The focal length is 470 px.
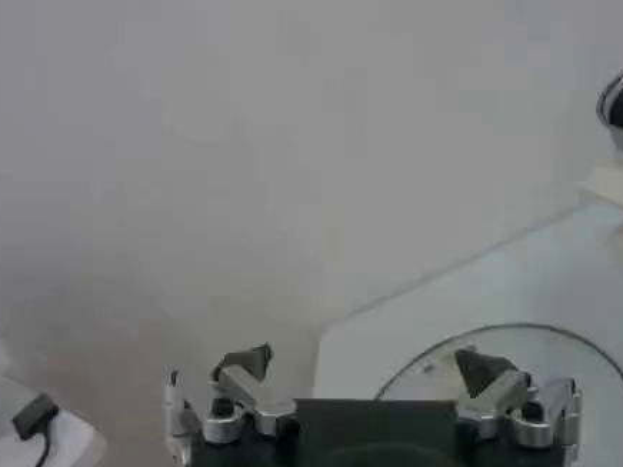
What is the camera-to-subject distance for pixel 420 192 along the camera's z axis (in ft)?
2.238

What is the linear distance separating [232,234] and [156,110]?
0.687ft

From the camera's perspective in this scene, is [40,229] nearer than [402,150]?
No

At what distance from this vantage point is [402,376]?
57.0 cm

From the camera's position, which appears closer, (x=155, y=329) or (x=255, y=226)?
(x=255, y=226)

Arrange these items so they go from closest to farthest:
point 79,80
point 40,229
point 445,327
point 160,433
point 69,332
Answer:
point 445,327 < point 79,80 < point 40,229 < point 69,332 < point 160,433

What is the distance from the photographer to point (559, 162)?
64.3 cm

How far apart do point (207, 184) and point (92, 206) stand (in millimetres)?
190

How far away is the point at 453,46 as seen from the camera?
1.964 feet

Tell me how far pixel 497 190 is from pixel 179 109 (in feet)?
1.536

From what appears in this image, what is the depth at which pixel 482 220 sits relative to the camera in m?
0.689

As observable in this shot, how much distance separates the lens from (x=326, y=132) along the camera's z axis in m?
0.662

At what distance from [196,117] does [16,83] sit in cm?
25.4

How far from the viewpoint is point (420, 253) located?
0.721 meters

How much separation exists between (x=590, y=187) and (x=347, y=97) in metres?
0.376

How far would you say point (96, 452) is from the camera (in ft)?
1.323

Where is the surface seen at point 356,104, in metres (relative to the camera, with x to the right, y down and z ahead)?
(0.062, -0.175, 0.642)

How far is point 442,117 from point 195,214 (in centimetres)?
39.2

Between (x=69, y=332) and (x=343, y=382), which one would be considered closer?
(x=343, y=382)

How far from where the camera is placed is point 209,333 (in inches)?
32.53

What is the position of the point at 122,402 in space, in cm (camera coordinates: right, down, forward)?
(-35.9, 32.1, 91.3)

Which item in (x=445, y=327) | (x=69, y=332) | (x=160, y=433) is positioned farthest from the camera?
(x=160, y=433)

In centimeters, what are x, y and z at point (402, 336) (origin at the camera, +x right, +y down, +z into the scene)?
(12.8, 14.4, 65.4)
